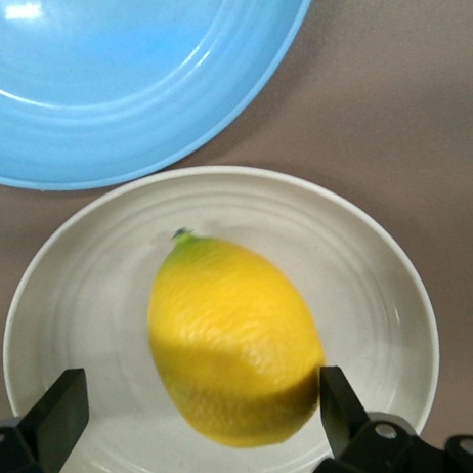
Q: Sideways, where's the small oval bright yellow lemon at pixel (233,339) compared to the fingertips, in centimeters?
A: right 1.2 centimeters
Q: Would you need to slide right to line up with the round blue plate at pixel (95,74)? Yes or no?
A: no
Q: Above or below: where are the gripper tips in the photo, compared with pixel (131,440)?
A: above
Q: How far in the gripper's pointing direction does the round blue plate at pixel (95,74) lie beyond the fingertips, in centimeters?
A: 0.8 centimeters
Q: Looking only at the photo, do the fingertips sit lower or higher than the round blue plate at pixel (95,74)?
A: lower
